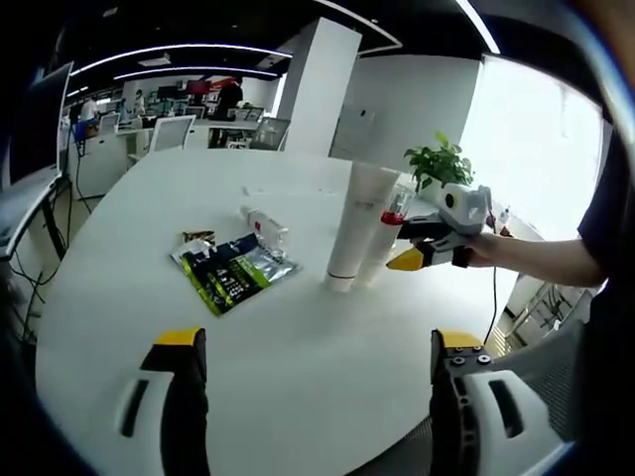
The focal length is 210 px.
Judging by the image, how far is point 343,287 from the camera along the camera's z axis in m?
0.301

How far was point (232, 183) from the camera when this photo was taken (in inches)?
21.82

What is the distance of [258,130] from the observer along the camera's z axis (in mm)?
2000

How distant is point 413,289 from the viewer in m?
0.351

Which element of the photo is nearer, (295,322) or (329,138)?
(295,322)

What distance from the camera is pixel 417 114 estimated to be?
92.55 inches

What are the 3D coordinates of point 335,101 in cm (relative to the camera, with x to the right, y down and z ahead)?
(21.2, -200.7, 260.9)

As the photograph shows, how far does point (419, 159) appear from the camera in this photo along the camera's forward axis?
3.018 feet

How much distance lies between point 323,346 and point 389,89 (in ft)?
12.054

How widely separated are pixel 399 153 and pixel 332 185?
251.2 centimetres

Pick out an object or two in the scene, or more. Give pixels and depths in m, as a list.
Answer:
- tall white tube [358, 226]: 0.246 m
- white table [298, 337]: 0.227 m

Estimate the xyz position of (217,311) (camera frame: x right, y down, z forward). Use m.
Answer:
(-0.127, 0.091, 0.223)

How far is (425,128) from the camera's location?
2.295 metres

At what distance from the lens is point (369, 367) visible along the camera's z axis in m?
0.209

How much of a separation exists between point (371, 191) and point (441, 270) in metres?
0.327

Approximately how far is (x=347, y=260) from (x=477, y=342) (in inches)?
8.01

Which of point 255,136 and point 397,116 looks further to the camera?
point 397,116
